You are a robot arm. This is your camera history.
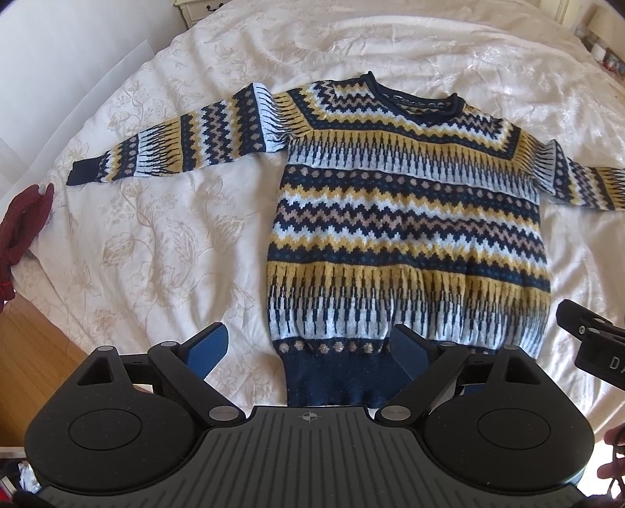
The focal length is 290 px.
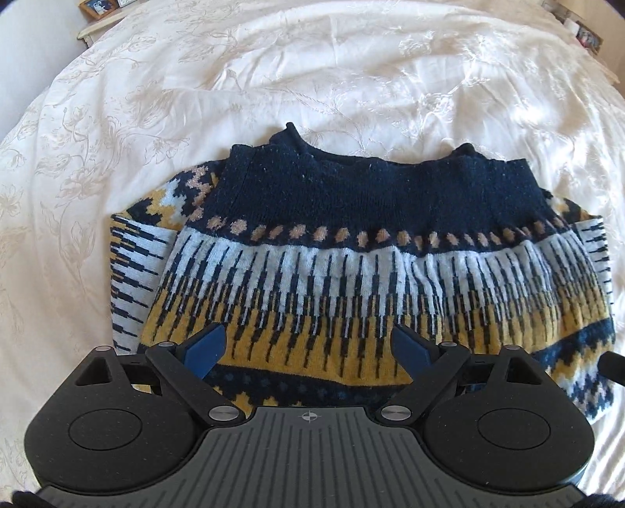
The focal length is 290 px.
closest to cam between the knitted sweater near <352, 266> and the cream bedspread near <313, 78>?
I'd say the knitted sweater.
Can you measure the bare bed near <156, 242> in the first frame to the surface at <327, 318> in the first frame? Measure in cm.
My estimate is 24.5 centimeters.
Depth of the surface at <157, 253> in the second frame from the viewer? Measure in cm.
I'd say 19.7 centimeters.
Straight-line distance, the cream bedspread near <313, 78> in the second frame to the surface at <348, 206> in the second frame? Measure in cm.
About 16.5 centimeters apart.
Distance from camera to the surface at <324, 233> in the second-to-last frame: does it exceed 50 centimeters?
no
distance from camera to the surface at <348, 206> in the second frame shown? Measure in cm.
Depth: 21.1 centimeters.
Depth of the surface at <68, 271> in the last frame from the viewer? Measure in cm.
It's about 19.1 centimeters away.
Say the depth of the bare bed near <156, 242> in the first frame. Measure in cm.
Close to 35.2 centimeters.
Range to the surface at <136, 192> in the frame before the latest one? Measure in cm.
That's 38.1 centimeters.
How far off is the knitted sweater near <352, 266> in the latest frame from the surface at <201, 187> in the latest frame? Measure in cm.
Approximately 13.1 centimeters.
